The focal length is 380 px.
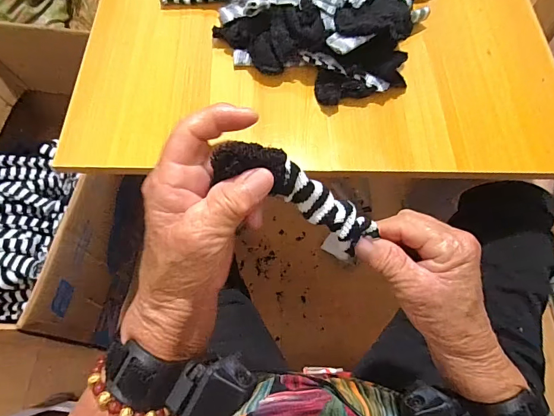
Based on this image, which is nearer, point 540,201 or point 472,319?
point 472,319

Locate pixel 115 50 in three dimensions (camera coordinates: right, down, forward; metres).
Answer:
(-0.198, -0.193, 0.464)

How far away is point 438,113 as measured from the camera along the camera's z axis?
446mm

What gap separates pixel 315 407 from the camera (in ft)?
1.003

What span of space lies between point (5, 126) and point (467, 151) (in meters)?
0.878

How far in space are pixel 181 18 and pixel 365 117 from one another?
27.2 cm

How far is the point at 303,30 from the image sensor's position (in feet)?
1.394

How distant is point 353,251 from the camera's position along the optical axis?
0.276 m

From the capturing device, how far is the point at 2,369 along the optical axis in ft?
2.555

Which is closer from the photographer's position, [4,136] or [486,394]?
[486,394]

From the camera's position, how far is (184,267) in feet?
0.719

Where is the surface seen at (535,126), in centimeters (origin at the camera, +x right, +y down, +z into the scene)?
(29.5, -9.3, 43.4)

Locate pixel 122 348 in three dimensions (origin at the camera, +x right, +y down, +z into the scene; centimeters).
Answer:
(-9.7, 8.8, 23.7)

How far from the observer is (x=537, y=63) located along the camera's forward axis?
1.566ft

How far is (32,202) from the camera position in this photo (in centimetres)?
63.1

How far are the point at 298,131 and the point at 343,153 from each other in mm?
57

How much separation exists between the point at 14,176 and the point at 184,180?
0.596 meters

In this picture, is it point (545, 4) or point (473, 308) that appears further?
point (545, 4)

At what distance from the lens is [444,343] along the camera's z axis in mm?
259

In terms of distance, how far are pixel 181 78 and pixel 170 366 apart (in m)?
0.337

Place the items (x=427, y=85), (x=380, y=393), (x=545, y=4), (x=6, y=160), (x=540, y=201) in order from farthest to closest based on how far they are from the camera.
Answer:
(x=545, y=4), (x=6, y=160), (x=540, y=201), (x=427, y=85), (x=380, y=393)

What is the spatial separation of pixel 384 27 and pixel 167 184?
0.328 m

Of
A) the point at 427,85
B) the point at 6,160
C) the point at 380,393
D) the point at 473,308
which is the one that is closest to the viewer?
the point at 473,308
